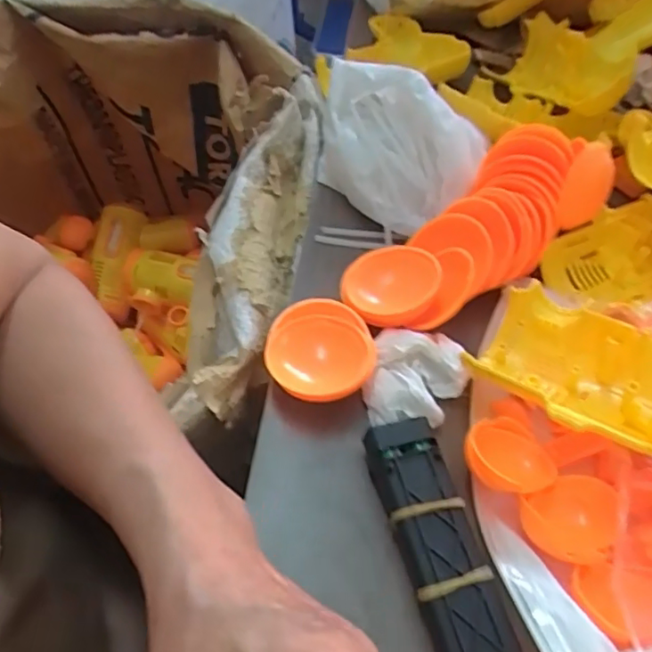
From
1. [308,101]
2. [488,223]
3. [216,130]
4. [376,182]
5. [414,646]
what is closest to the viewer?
[414,646]

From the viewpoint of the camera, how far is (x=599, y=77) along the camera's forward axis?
1.483 ft

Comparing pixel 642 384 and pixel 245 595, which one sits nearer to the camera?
pixel 245 595

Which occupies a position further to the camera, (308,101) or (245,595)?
(308,101)

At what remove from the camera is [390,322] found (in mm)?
326

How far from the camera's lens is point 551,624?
22.5 centimetres

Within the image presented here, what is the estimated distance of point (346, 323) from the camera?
321 millimetres

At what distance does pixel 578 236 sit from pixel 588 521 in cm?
18.6

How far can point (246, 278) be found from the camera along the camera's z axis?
36.3cm

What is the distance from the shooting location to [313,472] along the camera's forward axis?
28.9 cm

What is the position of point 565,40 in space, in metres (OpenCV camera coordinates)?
(0.195, -0.233, 0.471)

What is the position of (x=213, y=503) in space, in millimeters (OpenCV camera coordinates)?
(-44, 70, 226)

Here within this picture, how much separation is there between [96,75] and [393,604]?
524mm

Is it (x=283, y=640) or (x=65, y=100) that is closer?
(x=283, y=640)

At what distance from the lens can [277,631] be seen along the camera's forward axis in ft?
0.598

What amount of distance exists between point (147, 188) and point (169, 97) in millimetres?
232

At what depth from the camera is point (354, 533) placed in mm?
270

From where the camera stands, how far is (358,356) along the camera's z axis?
0.306m

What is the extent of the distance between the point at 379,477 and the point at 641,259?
24.2 centimetres

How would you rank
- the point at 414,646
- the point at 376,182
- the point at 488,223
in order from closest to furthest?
the point at 414,646
the point at 488,223
the point at 376,182

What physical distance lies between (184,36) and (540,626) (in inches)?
20.05

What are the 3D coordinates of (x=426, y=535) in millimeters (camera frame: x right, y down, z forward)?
(44, 92, 253)

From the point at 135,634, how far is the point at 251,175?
0.970 ft
